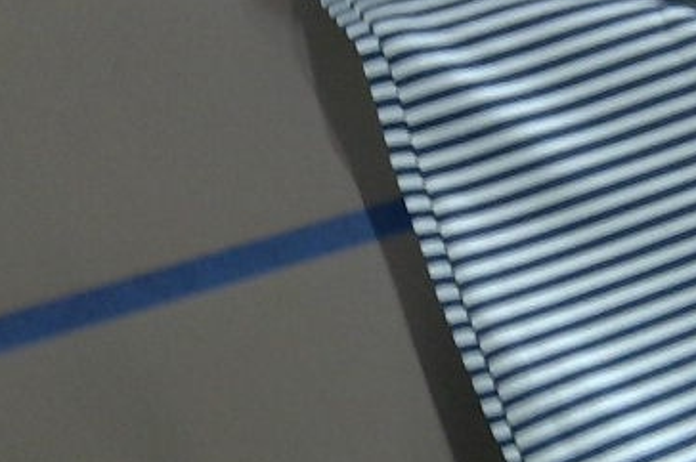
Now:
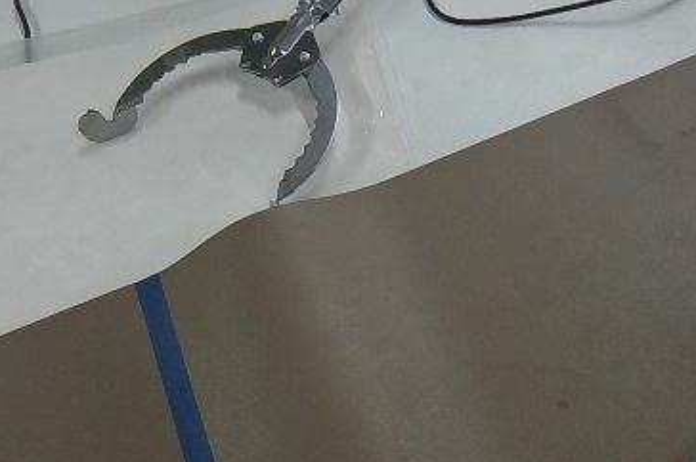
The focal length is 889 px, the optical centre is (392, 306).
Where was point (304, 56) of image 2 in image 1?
out of view
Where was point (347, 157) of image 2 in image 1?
out of view
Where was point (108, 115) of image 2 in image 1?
out of view
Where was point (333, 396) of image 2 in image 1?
out of view
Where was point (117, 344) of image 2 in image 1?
out of view
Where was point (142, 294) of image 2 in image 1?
out of view
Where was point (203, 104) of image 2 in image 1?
out of view
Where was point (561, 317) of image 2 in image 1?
out of view
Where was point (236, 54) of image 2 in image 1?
out of view
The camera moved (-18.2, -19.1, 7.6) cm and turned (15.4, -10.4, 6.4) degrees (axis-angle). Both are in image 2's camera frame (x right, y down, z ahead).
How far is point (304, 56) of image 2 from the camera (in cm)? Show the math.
Same point in image 1: out of view, so can't triangulate
Depth by eye: about 51.9 cm
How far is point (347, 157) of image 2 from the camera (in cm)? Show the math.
Same point in image 1: out of view, so can't triangulate
Depth by eye: about 49.8 cm
